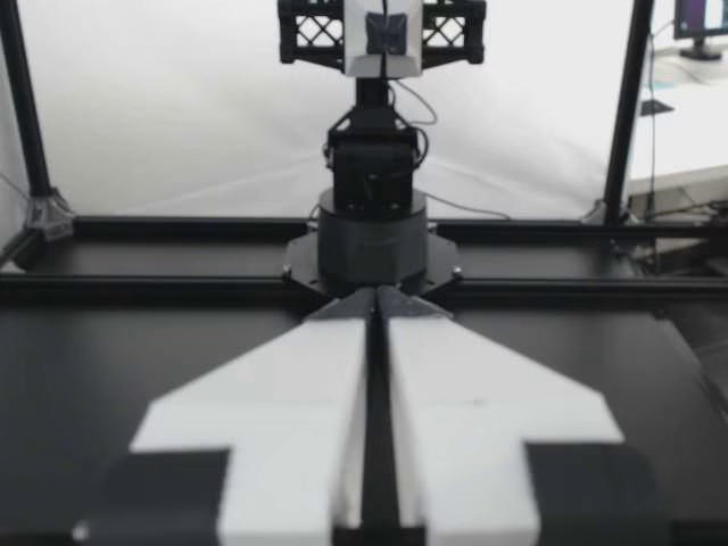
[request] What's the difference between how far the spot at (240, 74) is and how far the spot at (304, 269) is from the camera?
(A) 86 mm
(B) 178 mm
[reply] B
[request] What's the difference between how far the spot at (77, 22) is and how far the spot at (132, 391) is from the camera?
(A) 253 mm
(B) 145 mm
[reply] A
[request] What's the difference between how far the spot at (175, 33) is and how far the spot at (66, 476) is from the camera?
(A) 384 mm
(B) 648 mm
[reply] A
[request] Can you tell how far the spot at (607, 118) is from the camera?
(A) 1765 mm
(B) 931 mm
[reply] B
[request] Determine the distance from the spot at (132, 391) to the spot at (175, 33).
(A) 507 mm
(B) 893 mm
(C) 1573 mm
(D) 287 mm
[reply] A
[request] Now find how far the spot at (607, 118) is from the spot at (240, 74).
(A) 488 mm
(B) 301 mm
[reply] A
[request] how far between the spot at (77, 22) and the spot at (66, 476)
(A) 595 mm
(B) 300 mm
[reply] A
